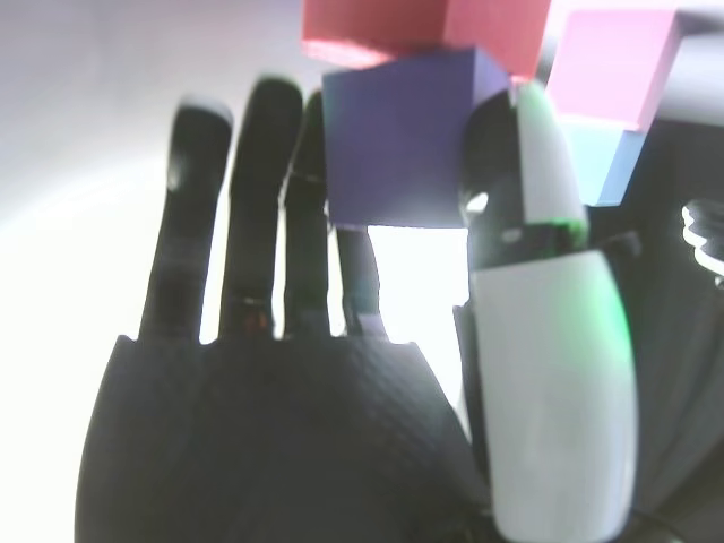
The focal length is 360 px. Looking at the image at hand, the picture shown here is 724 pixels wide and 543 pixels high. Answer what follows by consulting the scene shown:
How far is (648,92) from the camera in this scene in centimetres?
21.4

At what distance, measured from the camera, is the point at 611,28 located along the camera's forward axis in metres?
0.212

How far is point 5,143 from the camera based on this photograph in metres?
0.170

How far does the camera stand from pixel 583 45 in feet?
0.743

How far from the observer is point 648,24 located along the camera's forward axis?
0.199m
